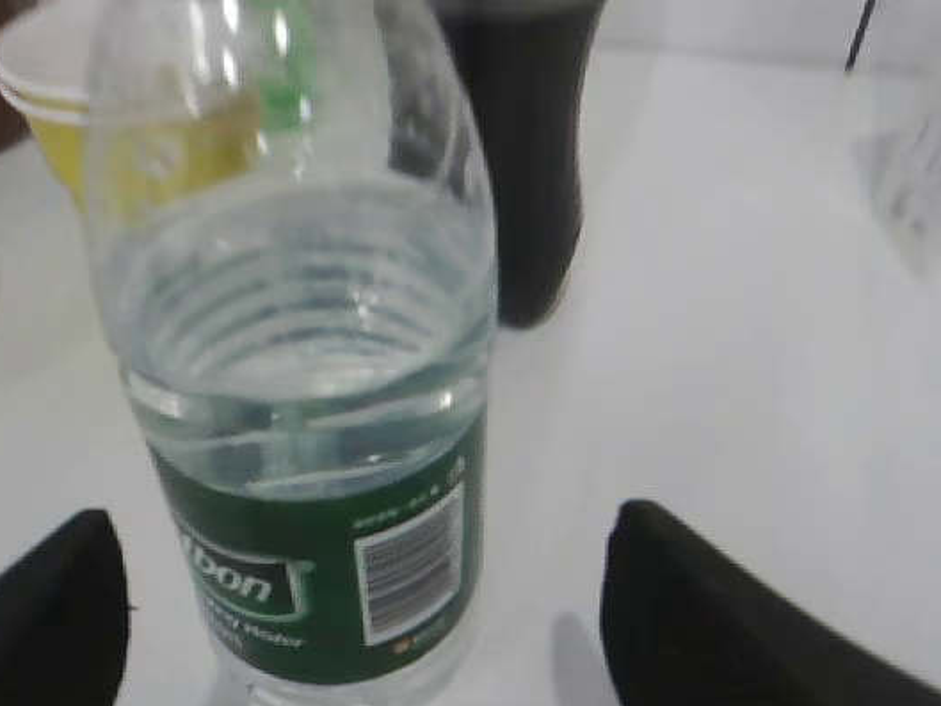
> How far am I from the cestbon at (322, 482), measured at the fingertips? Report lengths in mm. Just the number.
15
